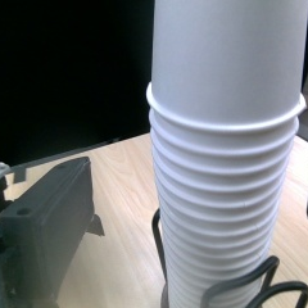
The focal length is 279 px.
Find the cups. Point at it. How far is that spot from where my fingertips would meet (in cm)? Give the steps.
Where the fingertips would meet: at (197, 175), depth ≈ 11.2 cm
Cups: at (225, 159), depth ≈ 14.0 cm
Ahead = object depth - fingertip depth = 14.0 - 11.2 = 2.8 cm
Right of the fingertips ≈ 1.6 cm
Down from the fingertips ≈ -0.6 cm
Straight-line distance = sqrt(ahead^2 + right^2 + down^2) = sqrt(2.8^2 + 1.6^2 + (-0.6)^2) = 3.3 cm
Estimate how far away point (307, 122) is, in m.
1.87
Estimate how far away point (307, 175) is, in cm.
48.2
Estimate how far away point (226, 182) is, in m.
0.15
